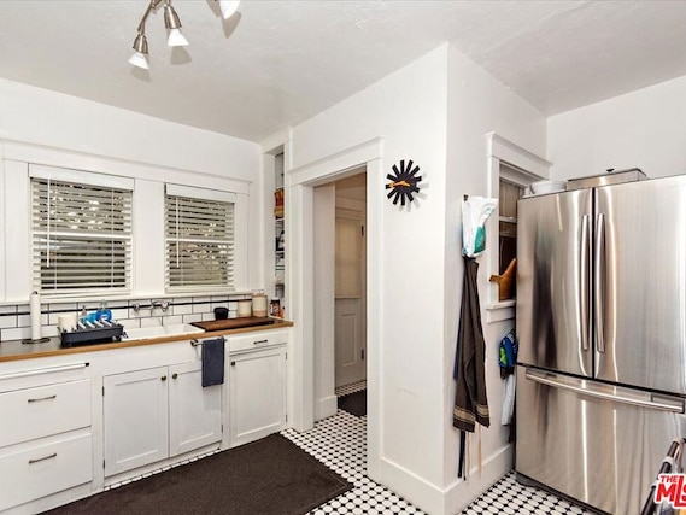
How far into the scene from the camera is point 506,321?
2.59 metres

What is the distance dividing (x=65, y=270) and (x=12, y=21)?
1.58 metres

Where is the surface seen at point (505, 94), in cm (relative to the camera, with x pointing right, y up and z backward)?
(110, 111, -252)

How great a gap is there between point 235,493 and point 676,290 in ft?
8.85

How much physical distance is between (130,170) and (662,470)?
133 inches

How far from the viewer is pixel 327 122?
9.27 ft

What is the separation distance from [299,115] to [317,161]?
413 mm

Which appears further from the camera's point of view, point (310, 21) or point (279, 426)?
point (279, 426)

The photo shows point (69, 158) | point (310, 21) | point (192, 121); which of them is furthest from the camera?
point (192, 121)

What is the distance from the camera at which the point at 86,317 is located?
8.41 feet

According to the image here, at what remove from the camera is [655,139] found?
8.55 ft

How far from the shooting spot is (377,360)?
243 centimetres

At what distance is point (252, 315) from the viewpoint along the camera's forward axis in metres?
3.45

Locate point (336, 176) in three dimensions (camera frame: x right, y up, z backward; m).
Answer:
(-0.05, 0.63, -2.85)

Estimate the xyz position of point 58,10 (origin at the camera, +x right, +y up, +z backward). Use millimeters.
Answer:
(-1357, 1177, -1666)

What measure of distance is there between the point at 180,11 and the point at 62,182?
166cm

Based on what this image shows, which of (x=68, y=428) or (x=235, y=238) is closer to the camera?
(x=68, y=428)

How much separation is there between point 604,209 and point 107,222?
337cm

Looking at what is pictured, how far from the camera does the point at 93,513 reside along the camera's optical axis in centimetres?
203

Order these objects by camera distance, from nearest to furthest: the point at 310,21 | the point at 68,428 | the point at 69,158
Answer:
the point at 310,21 < the point at 68,428 < the point at 69,158

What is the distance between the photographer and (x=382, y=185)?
2.41 meters

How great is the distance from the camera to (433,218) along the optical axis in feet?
6.96

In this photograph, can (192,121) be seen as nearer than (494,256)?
No
